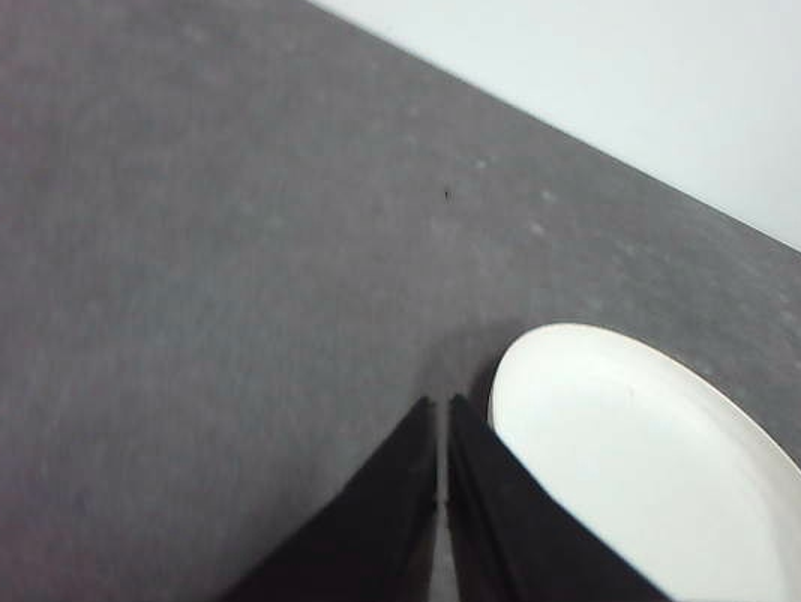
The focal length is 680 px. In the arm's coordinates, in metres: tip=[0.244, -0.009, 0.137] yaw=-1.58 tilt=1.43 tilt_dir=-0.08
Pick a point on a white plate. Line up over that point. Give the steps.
White plate: pixel (674, 491)
Where the gripper would land: below the image
Offset right in the image ≈ 0.185 m
Offset up in the image ≈ 0.144 m
Image right, in the arm's axes = (cos(yaw), sin(yaw)) = (cos(-1.58), sin(-1.58)) = (-0.009, -1.000)
Image up, in the arm's axes = (-sin(yaw), cos(yaw)) = (1.000, -0.009)
Move = offset right × image right + offset up × image up = 0.185 × (-0.009, -1.000) + 0.144 × (1.000, -0.009) = (0.142, -0.186) m
Target = tip + move = (0.244, -0.009) + (0.142, -0.186) = (0.386, -0.195) m
Distance to move = √(0.142² + (-0.186)²) = 0.234 m
Lined up before the move (within 0.02 m)? 0.234 ≥ 0.02, so no
